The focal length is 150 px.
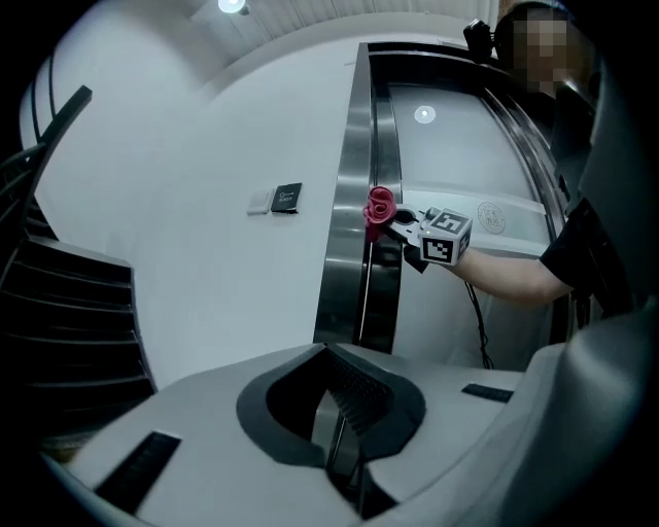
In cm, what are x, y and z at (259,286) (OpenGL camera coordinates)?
(-17.1, -6.6, -37.4)

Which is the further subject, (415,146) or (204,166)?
(204,166)

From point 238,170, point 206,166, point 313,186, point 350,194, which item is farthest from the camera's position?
point 206,166

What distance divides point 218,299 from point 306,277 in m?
0.306

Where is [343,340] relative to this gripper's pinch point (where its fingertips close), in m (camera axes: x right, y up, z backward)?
(0.020, -0.088, -0.147)

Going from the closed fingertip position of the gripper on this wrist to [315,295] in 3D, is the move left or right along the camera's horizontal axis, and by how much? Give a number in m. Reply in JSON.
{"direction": "left", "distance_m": 0.033}

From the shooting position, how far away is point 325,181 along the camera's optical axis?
1.253 feet

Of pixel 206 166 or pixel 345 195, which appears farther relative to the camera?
pixel 206 166

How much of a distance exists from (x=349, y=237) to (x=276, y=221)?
0.728 feet

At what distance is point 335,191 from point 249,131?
0.681 m

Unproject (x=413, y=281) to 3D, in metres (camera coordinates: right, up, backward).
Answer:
(0.263, -0.064, -0.440)

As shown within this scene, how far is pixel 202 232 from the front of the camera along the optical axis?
0.520m

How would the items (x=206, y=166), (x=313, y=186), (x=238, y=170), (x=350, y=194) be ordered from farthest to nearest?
(x=206, y=166) > (x=238, y=170) > (x=313, y=186) > (x=350, y=194)

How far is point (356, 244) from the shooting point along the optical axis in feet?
0.944

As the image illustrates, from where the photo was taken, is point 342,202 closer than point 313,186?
Yes

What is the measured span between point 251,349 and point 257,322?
7.5 centimetres

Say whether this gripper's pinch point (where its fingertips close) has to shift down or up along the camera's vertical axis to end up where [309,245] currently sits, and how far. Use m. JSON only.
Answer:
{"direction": "up", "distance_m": 0.088}

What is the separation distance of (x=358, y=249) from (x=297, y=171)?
0.323m

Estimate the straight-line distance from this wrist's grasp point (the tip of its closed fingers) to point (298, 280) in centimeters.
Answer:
24.5

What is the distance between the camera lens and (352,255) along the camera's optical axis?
11.26 inches

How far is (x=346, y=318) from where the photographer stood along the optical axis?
265mm

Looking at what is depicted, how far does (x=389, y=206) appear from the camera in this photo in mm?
282

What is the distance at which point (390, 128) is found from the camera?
22.56 inches

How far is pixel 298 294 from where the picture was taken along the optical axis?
1.098ft

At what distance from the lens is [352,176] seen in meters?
0.322

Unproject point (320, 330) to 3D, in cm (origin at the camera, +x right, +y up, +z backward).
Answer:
(-1.3, -13.2, -27.6)
